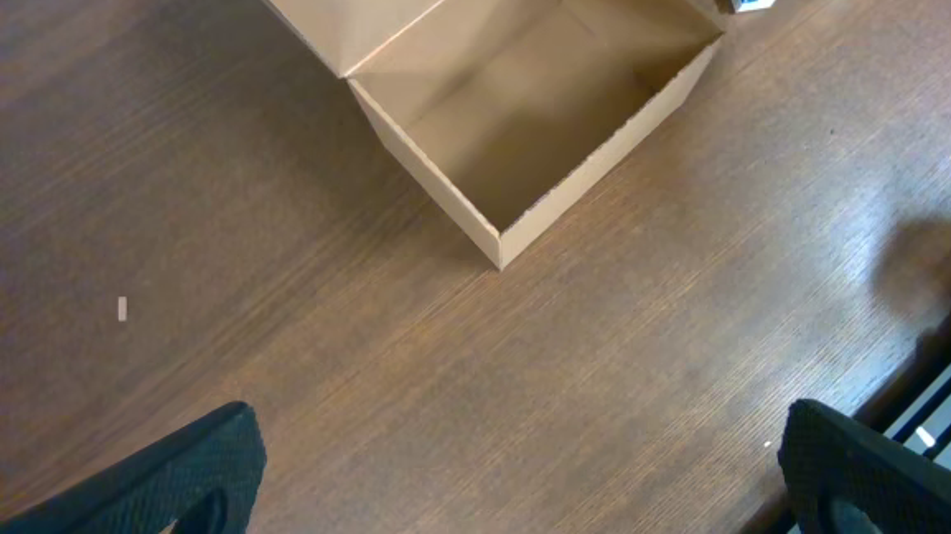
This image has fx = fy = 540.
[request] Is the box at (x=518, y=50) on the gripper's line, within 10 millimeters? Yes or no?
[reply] No.
